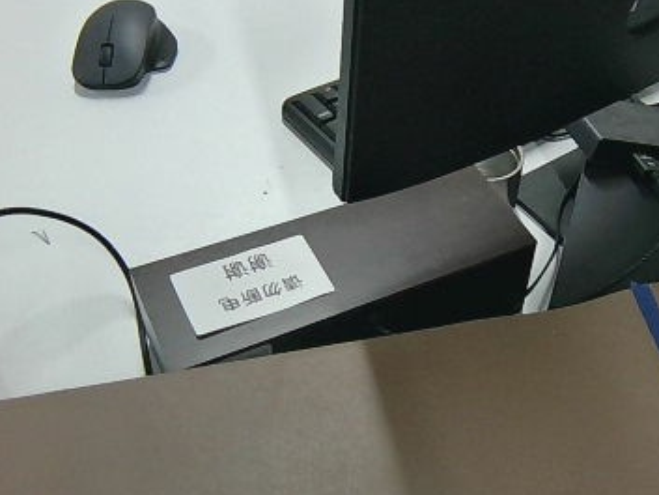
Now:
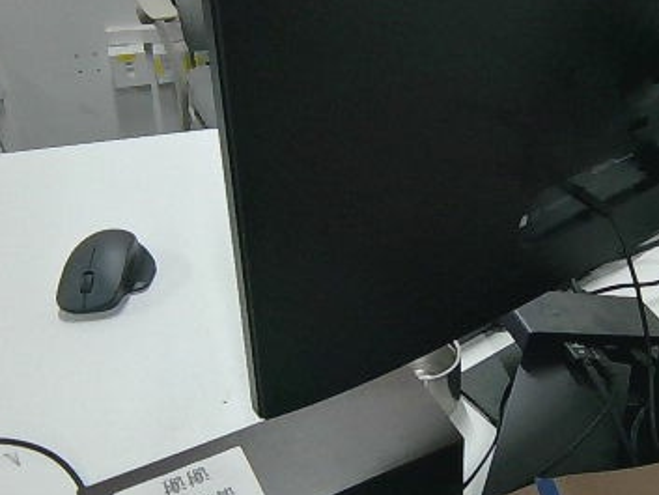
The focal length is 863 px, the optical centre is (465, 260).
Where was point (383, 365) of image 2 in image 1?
[471, 154]
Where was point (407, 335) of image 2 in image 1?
[500, 124]
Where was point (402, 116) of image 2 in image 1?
out of view
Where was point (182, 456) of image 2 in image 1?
[240, 241]
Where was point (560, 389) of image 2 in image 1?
[626, 201]
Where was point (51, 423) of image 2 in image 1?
[79, 202]
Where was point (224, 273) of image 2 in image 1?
[253, 58]
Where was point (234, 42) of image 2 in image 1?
out of view
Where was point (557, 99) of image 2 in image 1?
out of view
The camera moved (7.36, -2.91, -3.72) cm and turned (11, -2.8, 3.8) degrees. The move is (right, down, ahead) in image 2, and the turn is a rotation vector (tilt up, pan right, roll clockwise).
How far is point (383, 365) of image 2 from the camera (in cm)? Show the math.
Same point in image 1: (471, 154)
Lens distortion: small
Without the rotation = (471, 154) rotated by (-11, 2.8, -3.8) degrees = (512, 319)
Disparity in x = 512 − 383 = 129 px
Pixels from centre = 512 − 465 = 47 px
Depth = (focal length × move right − pixels from centre × move ahead) / disparity = (863 × 7.36 − 47 × (-3.72)) / 129 = (6351.68 − (-174.84)) / 129 = 6526.52 / 129 = 50.6 cm
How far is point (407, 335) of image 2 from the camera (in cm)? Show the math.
Same point in image 1: (500, 124)
Lens distortion: small
Without the rotation = (500, 124) rotated by (-11, 2.8, -3.8) degrees = (538, 287)
Disparity in x = 538 − 407 = 131 px
Pixels from centre = 538 − 465 = 73 px
Depth = (focal length × move right − pixels from centre × move ahead) / disparity = (863 × 7.36 − 73 × (-3.72)) / 131 = (6351.68 − (-271.56)) / 131 = 6623.24 / 131 = 50.6 cm
